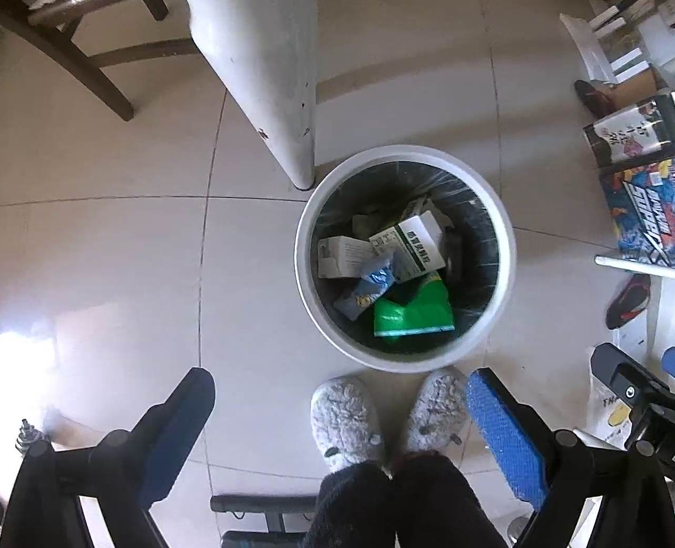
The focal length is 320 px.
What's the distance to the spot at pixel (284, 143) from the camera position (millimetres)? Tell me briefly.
From where the picture was taken, the spot at pixel (284, 143) is about 296 millimeters away.
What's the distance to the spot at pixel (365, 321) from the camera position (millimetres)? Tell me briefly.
From where the picture was taken, the spot at pixel (365, 321) is about 366 millimeters away.
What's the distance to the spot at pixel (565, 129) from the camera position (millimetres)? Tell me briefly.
From where the picture was taken, the spot at pixel (565, 129) is about 594 millimeters away.
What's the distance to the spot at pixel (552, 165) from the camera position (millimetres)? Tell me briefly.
From where the picture was taken, the spot at pixel (552, 165) is about 596 millimeters away.
